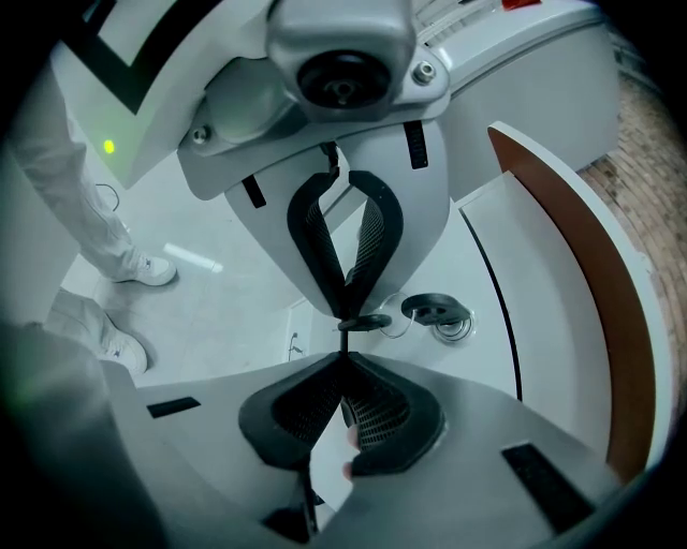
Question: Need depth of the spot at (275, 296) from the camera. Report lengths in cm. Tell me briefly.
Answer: Close to 55.5 cm.

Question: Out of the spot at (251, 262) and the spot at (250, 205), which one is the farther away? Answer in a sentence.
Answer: The spot at (251, 262) lies farther out.

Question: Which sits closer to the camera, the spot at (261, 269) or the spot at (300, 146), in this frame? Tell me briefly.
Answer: Looks like the spot at (300, 146).

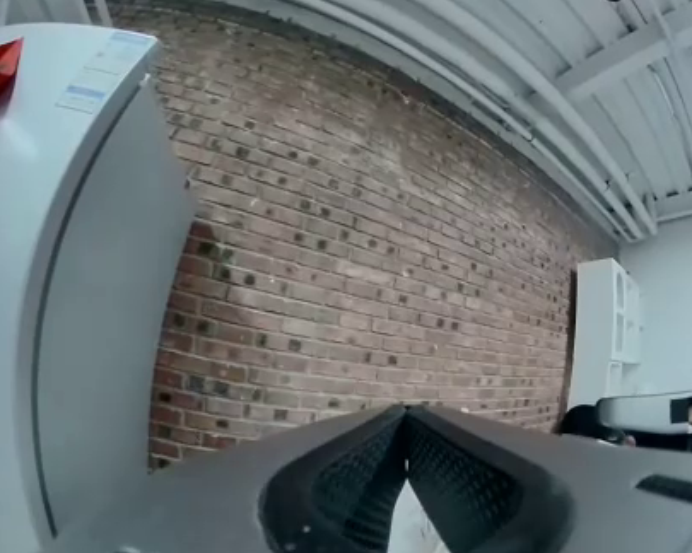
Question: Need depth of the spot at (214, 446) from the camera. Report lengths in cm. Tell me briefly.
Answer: Close to 71.2 cm.

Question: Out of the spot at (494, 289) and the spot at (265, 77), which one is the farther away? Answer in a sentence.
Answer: The spot at (494, 289) lies farther out.

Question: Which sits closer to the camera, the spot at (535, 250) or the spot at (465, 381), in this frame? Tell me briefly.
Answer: Looks like the spot at (465, 381).

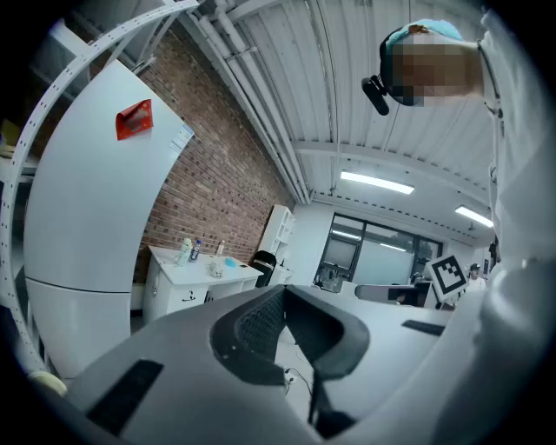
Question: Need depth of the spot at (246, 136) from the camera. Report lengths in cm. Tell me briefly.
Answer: Close to 154.4 cm.

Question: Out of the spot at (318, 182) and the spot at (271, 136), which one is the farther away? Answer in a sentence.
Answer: The spot at (318, 182) lies farther out.

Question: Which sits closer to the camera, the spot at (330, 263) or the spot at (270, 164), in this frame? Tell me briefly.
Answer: Looks like the spot at (270, 164).

